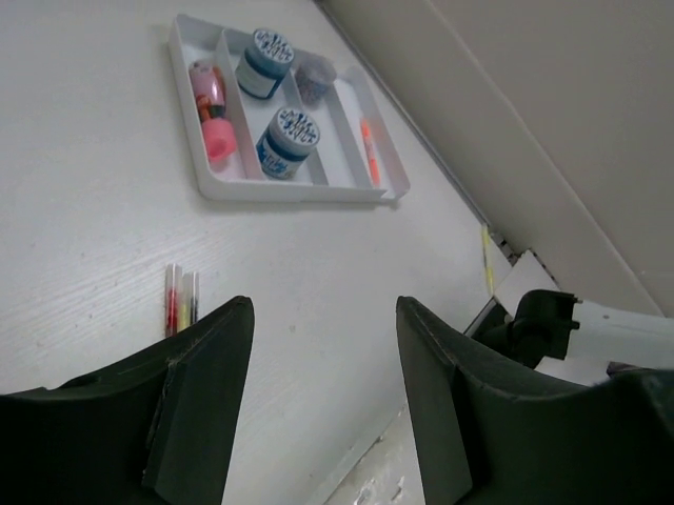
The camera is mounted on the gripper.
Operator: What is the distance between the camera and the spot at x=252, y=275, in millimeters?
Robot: roughly 477 mm
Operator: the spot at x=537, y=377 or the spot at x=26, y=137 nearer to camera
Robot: the spot at x=537, y=377
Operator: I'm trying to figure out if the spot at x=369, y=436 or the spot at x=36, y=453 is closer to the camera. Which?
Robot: the spot at x=36, y=453
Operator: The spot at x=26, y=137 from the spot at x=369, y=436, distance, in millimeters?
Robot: roughly 478 mm
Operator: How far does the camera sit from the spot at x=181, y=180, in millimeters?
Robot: roughly 480 mm
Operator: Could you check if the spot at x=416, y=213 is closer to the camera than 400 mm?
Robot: no
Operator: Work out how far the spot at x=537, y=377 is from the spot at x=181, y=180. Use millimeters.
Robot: roughly 476 mm
